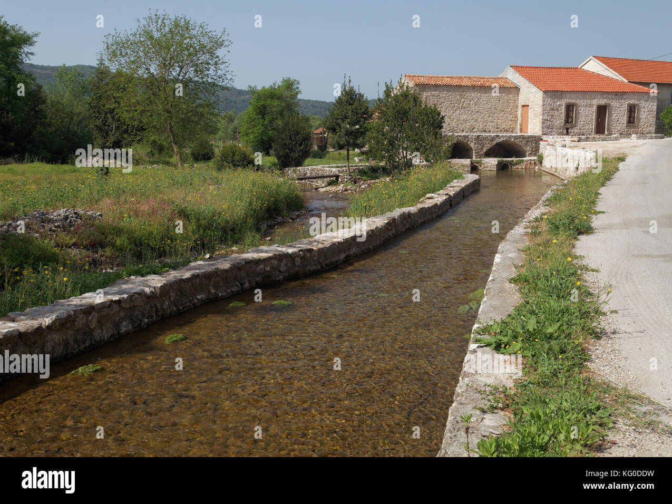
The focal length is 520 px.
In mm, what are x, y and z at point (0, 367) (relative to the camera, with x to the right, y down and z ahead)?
(-3338, 1145, 5137)

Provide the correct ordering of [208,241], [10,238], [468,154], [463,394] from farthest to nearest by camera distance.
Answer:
[468,154] → [208,241] → [10,238] → [463,394]

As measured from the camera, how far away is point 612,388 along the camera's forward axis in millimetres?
3899

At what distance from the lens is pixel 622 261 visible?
761cm

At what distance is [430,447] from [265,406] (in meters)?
1.56

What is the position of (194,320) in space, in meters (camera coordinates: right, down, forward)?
(-1.93, 0.93, 7.04)

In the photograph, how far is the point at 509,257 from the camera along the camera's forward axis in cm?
856

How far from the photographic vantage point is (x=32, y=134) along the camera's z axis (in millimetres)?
32693

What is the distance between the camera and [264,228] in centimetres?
1469

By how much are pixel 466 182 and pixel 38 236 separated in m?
16.0

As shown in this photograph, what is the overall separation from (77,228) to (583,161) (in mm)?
21662

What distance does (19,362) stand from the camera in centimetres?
528

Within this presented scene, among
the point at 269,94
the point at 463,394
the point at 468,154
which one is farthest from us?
the point at 269,94

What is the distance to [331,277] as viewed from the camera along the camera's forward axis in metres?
9.26

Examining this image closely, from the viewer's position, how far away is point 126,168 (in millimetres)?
20373

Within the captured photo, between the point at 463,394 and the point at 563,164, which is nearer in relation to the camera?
the point at 463,394

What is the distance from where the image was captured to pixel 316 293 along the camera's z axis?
8298 mm

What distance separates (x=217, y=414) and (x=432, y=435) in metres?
1.90

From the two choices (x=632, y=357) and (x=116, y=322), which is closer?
(x=632, y=357)

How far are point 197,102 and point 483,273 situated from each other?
23.6 metres

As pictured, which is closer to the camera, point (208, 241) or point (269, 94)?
point (208, 241)

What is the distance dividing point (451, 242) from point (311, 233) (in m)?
3.24

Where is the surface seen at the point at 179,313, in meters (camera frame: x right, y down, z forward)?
(-2.21, 0.87, 7.27)
